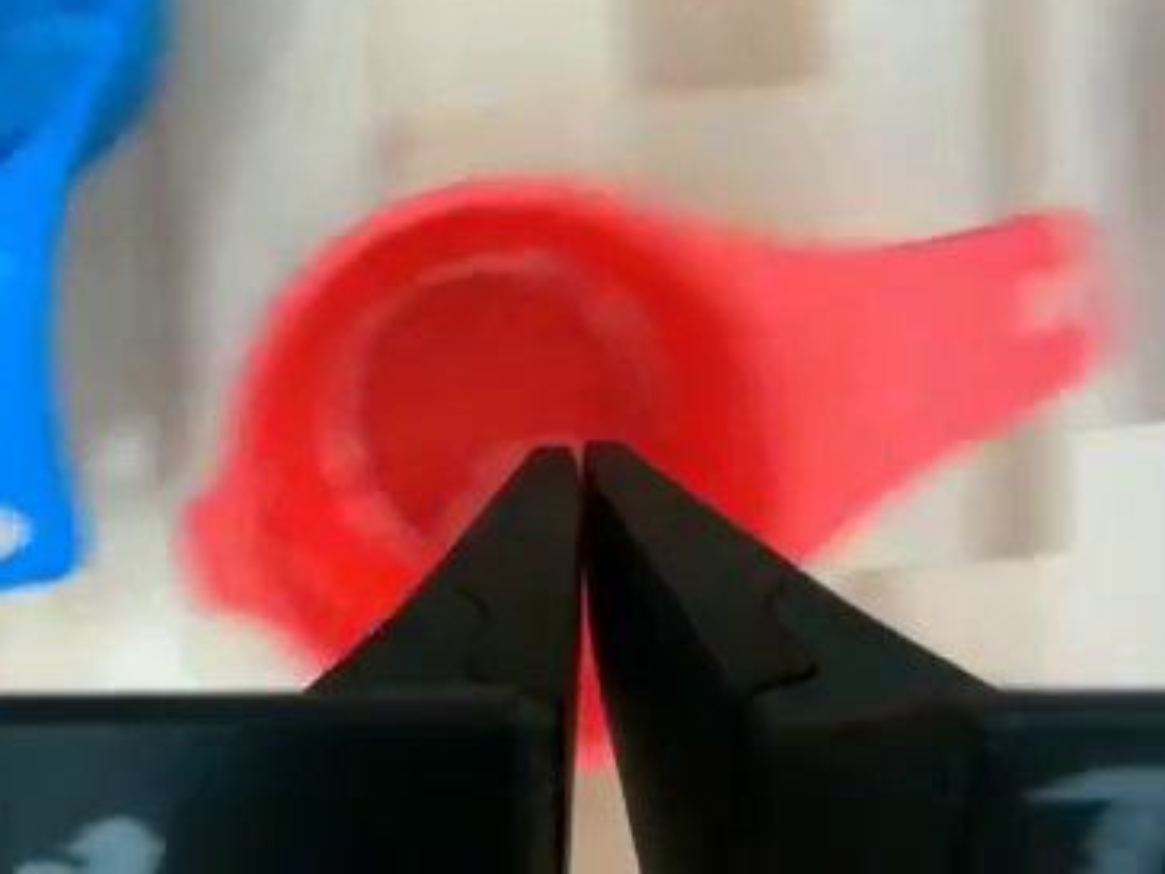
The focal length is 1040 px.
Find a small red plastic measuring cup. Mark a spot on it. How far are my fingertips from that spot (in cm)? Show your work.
Where the fingertips would meet: pixel (577, 492), depth ~ 11.0 cm
Small red plastic measuring cup: pixel (531, 314), depth ~ 18.1 cm
Ahead = object depth - fingertip depth = 18.1 - 11.0 = 7.1 cm
Right of the fingertips ~ -0.1 cm
Down from the fingertips ~ -1.9 cm
Total distance = sqrt(ahead**2 + right**2 + down**2) = sqrt(7.1**2 + (-0.1)**2 + (-1.9)**2) = 7.4 cm
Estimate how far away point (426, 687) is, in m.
0.06
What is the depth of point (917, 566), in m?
0.21
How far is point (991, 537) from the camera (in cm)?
21.3
